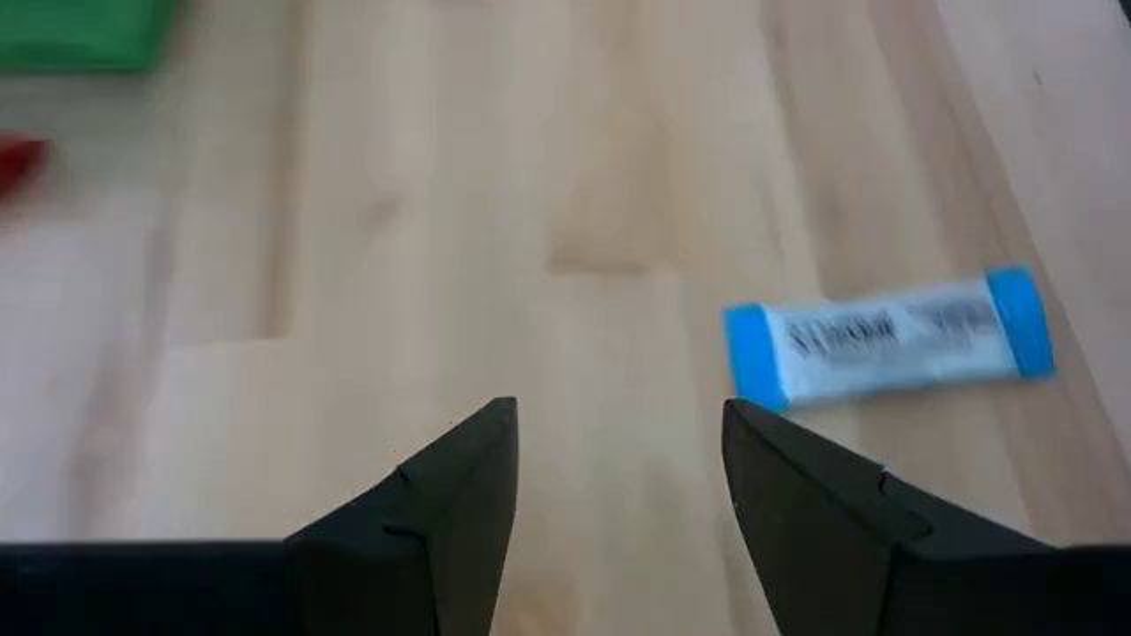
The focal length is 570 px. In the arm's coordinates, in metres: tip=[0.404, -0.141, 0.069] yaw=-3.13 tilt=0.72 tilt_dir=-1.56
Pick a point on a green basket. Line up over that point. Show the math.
Green basket: at (64, 36)
Spot straight below the gripper: (604, 467)
Gap right in the picture ≈ -0.187 m
Gap up in the picture ≈ 0.143 m
Picture right, in the arm's axes = (cos(yaw), sin(yaw)) = (cos(-3.13), sin(-3.13)) = (-1.000, -0.012)
Picture up, in the arm's axes = (-sin(yaw), cos(yaw)) = (0.012, -1.000)
Move = gap right * picture right + gap up * picture up = -0.187 * (-1.000, -0.012) + 0.143 * (0.012, -1.000) = (0.189, -0.141) m
Goal = tip + move = (0.404, -0.141) + (0.189, -0.141) = (0.593, -0.282) m
Distance to move = sqrt(0.189^2 + (-0.141)^2) = 0.236 m
Lined up before moving (within 0.02 m)? 0.236 >= 0.02, so no
